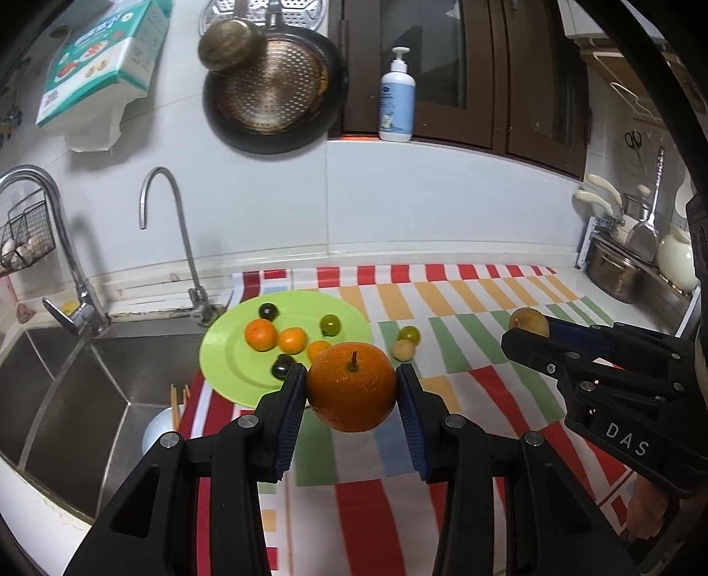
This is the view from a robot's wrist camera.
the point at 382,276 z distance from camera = 49.6 centimeters
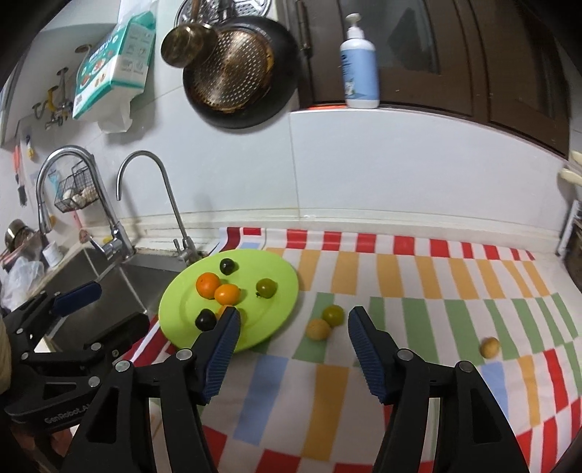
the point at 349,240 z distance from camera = 41.0 centimeters
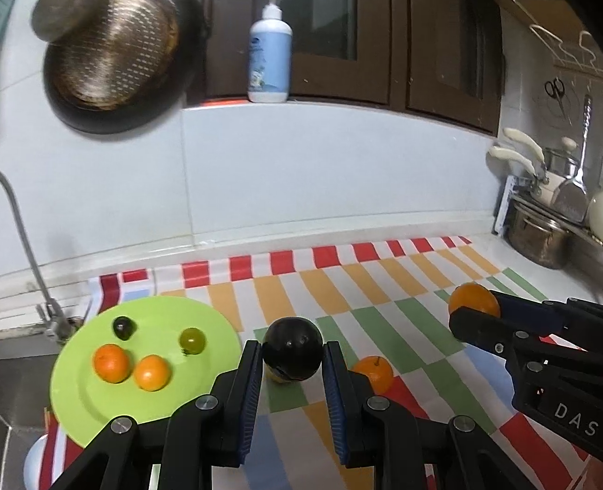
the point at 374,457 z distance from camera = 5.8 centimeters
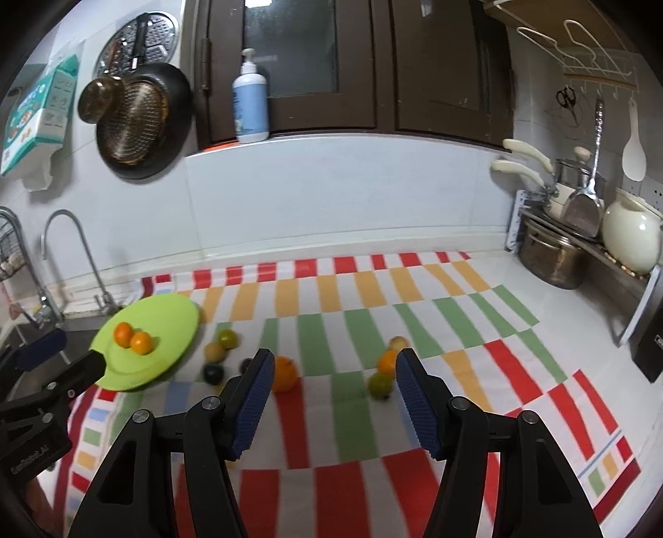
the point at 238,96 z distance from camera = 32.5 centimeters
